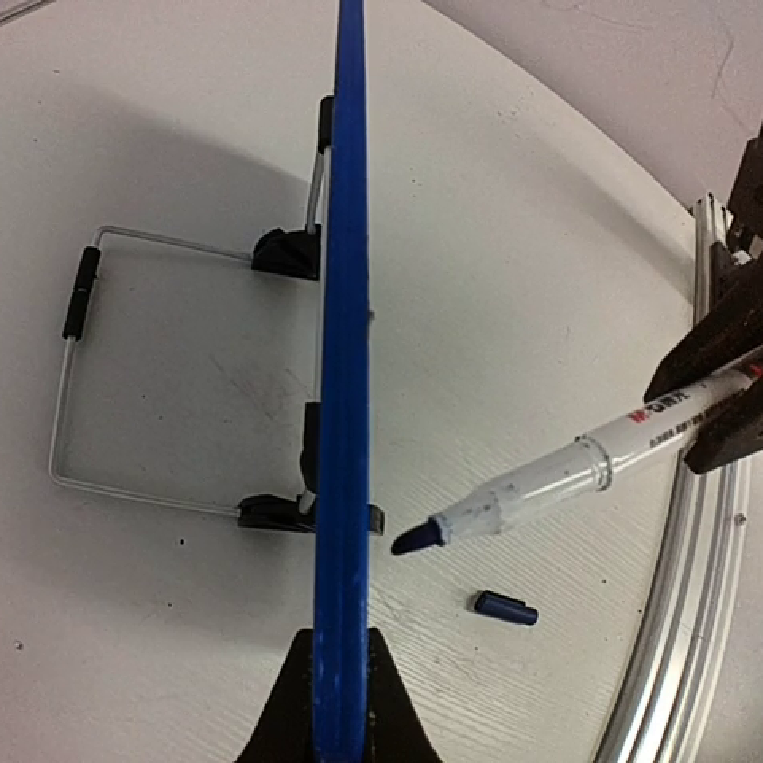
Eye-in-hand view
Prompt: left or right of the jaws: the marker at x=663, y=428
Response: right

